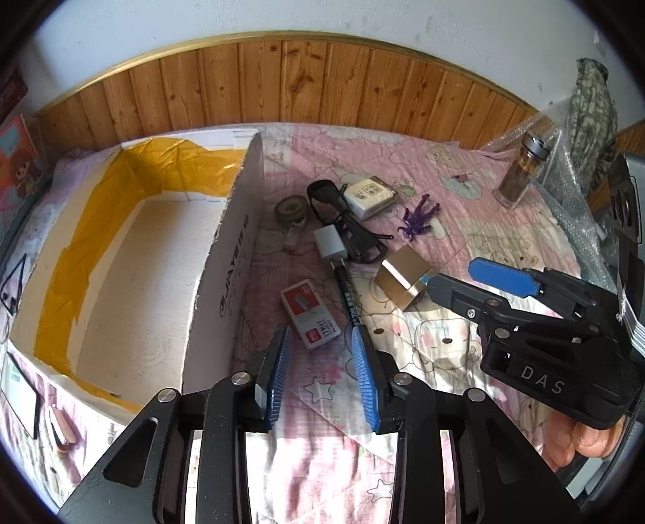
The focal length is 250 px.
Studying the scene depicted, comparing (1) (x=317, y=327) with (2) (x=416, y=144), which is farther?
(2) (x=416, y=144)

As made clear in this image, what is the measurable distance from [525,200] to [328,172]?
1.651 feet

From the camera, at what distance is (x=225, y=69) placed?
350 millimetres

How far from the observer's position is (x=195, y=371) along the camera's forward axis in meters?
0.12

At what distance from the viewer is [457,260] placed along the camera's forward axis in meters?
0.32

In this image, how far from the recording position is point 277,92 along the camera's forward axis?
450mm

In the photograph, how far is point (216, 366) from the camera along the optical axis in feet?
0.53

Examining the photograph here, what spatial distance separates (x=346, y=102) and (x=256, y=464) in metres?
0.63

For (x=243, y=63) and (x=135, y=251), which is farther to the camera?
(x=243, y=63)

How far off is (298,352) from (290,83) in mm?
524

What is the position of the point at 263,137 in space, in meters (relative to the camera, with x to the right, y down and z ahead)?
(-0.114, -0.270, 0.457)

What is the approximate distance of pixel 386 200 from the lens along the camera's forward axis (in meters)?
0.34

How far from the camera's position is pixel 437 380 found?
0.23 m

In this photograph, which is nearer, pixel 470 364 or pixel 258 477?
pixel 258 477

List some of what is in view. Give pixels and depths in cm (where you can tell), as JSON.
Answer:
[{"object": "tape roll", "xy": [291, 208], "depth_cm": 32.0}, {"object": "white packet", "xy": [369, 196], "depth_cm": 33.8}, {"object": "red-and-white staple box", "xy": [311, 319], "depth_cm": 24.5}, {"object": "wood-panelled wall", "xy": [323, 81], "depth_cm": 42.1}, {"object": "white charger", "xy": [329, 242], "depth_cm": 29.0}, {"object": "open cardboard box", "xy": [226, 282]}]

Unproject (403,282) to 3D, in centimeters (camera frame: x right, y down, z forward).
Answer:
(8.4, 1.5, 24.0)

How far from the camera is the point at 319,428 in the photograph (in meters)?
0.19

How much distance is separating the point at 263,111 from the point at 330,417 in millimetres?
581
